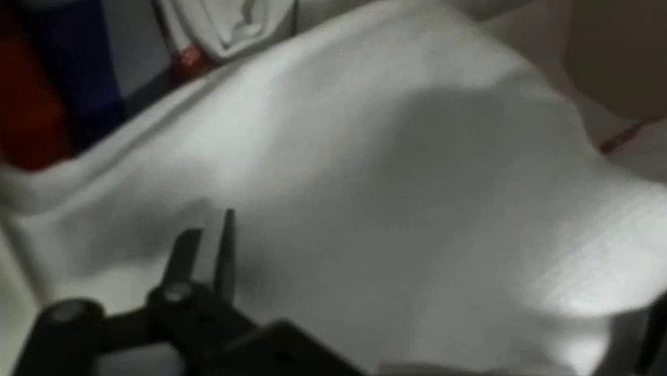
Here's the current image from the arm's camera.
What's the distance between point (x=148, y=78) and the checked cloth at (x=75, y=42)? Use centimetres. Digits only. 2.8
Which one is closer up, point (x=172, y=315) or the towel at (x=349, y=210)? point (x=172, y=315)
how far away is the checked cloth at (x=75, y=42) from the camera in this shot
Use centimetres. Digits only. 16.3
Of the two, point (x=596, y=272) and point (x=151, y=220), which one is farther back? point (x=151, y=220)
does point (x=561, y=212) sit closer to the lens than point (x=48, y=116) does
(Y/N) Y
